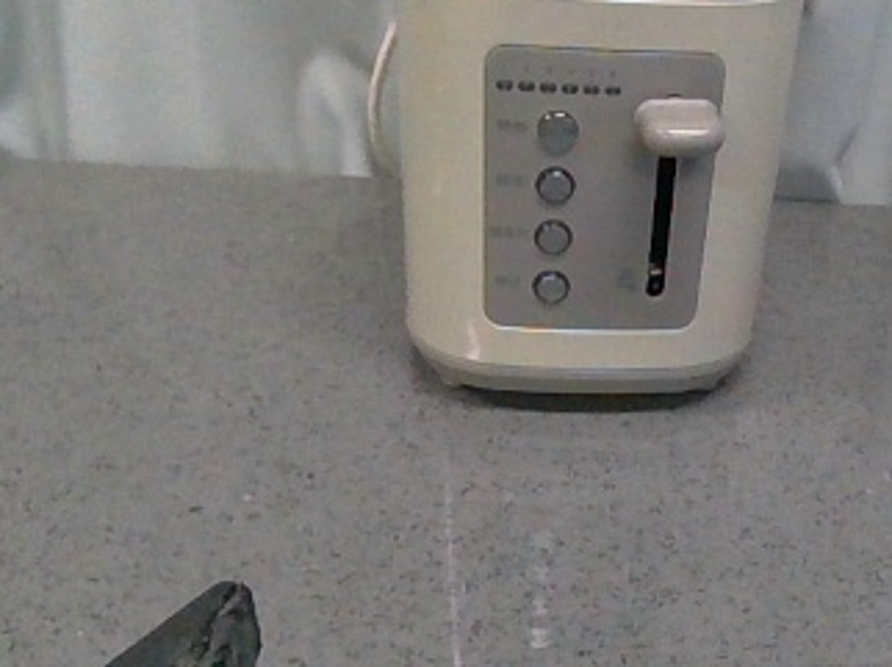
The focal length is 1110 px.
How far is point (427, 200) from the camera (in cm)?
42.8
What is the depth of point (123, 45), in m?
0.650
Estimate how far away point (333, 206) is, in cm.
66.5
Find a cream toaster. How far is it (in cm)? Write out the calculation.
Pixel: (594, 15)
Opposite edges: (403, 127), (779, 127)
Apparent size = 779 - 403 = 376 px
True size ≈ 14.3 cm
Depth = focal length · true size / apparent size = 1110 · 14.3 / 376 = 42.2 cm
